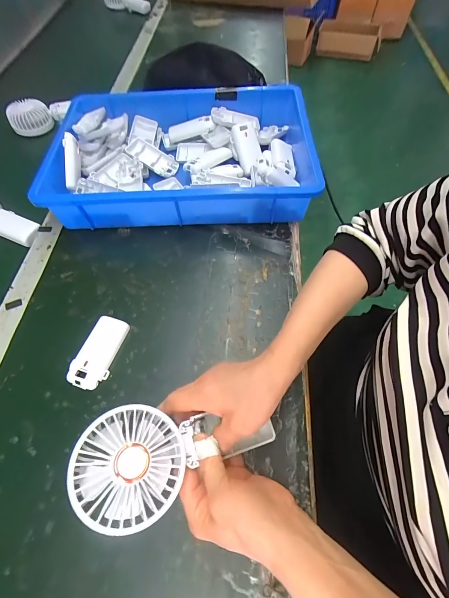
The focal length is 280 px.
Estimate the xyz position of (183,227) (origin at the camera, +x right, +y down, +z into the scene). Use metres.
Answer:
(-0.069, -0.119, 0.470)

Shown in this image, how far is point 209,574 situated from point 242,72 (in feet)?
3.189

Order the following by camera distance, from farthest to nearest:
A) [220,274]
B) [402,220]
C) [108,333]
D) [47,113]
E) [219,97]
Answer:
[47,113], [219,97], [220,274], [108,333], [402,220]

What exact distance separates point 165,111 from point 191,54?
0.888 feet

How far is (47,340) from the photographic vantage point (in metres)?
0.382

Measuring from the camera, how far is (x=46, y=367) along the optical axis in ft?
1.196

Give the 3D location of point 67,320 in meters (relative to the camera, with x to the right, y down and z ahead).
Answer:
(-0.221, 0.030, 0.396)

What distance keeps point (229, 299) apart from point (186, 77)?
2.530 feet

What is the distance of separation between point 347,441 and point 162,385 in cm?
26.4

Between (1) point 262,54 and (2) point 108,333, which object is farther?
(1) point 262,54

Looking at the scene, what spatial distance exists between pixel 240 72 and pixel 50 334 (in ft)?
2.559

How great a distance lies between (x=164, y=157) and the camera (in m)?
0.536

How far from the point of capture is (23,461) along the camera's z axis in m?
0.316

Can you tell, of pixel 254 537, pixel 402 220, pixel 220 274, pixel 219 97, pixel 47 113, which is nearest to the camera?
pixel 254 537

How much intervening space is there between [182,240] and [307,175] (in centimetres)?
24.5

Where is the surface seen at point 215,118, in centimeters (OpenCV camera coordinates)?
(-1.8, -35.2, 54.8)

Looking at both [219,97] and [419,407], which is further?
[219,97]

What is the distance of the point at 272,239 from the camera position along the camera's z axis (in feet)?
1.488

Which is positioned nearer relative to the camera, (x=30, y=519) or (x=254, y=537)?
(x=254, y=537)

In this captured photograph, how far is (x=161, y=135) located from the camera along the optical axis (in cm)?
58.7

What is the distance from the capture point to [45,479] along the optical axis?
1.006ft

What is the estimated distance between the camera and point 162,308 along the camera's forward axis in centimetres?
40.4

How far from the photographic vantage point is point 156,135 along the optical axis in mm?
588
